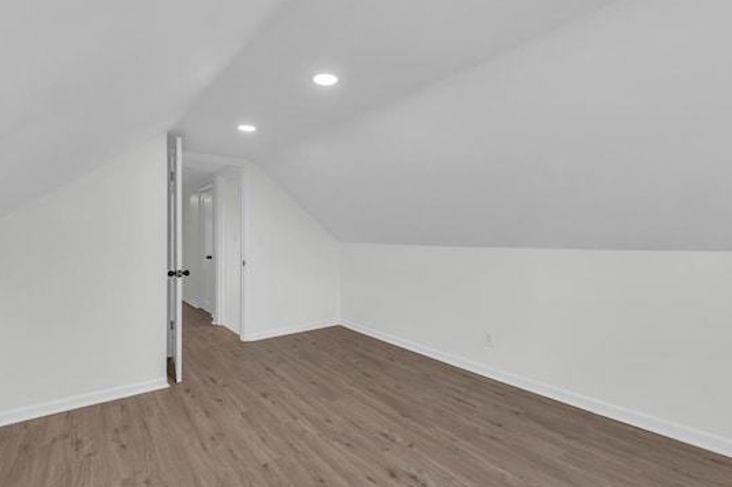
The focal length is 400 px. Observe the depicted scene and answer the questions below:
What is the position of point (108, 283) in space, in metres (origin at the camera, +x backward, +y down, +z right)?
(-3.01, 0.30, -1.97)

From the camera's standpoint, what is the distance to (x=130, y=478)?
2.08 meters

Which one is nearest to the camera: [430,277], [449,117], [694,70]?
[694,70]

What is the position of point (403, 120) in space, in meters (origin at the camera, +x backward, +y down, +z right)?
(-2.80, -0.86, 0.26)

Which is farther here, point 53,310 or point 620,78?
point 53,310

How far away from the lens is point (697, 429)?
2523 mm

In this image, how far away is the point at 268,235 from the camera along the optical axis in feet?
15.6

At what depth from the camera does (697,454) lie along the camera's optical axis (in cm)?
241

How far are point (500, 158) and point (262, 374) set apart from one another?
268 centimetres

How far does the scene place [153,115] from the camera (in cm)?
220

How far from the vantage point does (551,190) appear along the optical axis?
2642 millimetres

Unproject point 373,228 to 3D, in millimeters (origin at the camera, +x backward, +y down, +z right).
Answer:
(-4495, -171, 79)

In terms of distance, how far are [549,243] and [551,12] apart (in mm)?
1883

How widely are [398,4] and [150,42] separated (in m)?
0.95

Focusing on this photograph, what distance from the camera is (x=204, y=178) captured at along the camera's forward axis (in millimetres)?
5799

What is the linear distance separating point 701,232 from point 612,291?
0.67 metres

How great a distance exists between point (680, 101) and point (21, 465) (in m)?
3.77

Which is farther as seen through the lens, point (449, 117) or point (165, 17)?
point (449, 117)

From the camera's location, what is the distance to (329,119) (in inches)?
120

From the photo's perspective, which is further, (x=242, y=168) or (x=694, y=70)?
(x=242, y=168)

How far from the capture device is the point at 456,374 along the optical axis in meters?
3.69

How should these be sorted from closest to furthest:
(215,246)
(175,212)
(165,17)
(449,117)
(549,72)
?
(165,17) < (549,72) < (449,117) < (175,212) < (215,246)

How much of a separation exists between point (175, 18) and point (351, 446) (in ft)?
7.65
